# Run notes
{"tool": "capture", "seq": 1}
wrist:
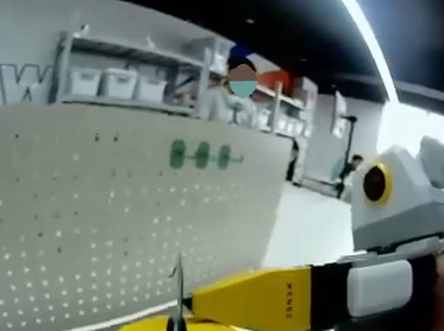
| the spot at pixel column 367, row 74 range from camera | 4083 mm |
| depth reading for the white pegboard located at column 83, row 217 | 295 mm |
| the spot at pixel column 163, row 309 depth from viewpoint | 438 mm |
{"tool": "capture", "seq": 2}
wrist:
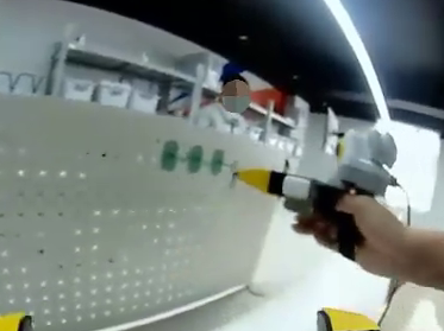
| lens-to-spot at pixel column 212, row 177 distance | 443 mm |
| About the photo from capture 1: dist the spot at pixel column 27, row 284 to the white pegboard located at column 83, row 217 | 134 mm |
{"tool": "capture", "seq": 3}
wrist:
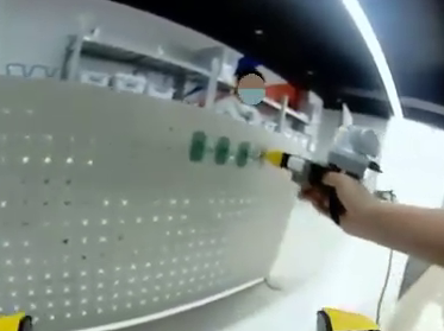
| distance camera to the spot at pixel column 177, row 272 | 401 mm |
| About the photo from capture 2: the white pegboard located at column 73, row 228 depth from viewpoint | 274 mm |
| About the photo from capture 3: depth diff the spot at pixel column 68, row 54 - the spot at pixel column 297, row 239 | 1094 mm |
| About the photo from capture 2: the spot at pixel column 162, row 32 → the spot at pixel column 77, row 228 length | 3328 mm |
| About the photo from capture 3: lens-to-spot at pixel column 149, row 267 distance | 356 mm |
